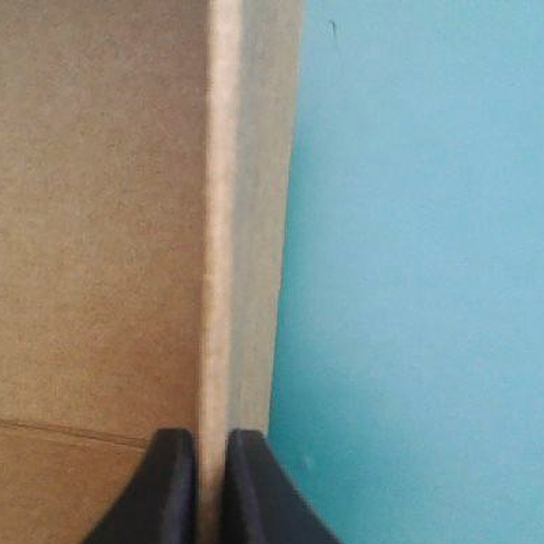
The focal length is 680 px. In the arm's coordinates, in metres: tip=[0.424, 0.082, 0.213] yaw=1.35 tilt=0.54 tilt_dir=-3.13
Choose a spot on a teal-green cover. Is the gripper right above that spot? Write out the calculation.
Teal-green cover: at (452, 275)
Where the gripper would land: (250, 444)
Error right in the picture ≈ 0.073 m
Error up in the picture ≈ 0.063 m
Picture right, in the arm's axes = (cos(yaw), sin(yaw)) = (cos(1.35), sin(1.35)) = (0.219, 0.976)
Picture up, in the arm's axes = (-sin(yaw), cos(yaw)) = (-0.976, 0.219)
Move = error right × picture right + error up × picture up = 0.073 × (0.219, 0.976) + 0.063 × (-0.976, 0.219) = (-0.046, 0.085) m
Goal = tip + move = (0.424, 0.082) + (-0.046, 0.085) = (0.378, 0.167) m
Distance to move = √((-0.046)² + 0.085²) = 0.097 m
Lined up (within 0.02 m)? 0.097 ≥ 0.02, so no
